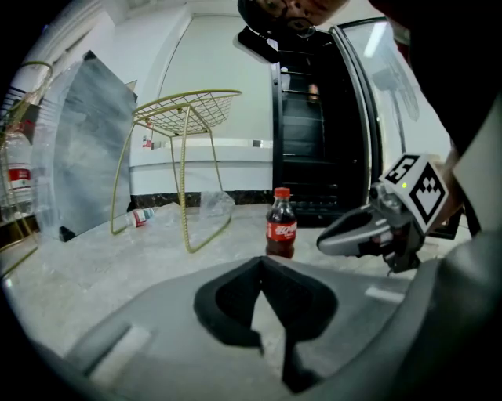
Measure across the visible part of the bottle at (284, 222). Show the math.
Real span ≈ 5.3 cm
Opposite edges: (266, 222), (295, 223)
Span in the image = √((295 - 266)² + (223 - 222)²) = 29 px
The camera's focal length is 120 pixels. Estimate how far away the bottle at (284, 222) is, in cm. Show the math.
Distance from the camera = focal length · real span / span in the image = 120 · 5.3 / 29 = 21.9 cm
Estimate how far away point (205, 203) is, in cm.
57.3
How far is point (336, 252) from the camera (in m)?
0.126
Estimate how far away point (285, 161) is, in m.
0.511
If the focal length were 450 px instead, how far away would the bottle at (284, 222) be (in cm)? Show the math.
Distance from the camera = focal length · real span / span in the image = 450 · 5.3 / 29 = 82.2 cm
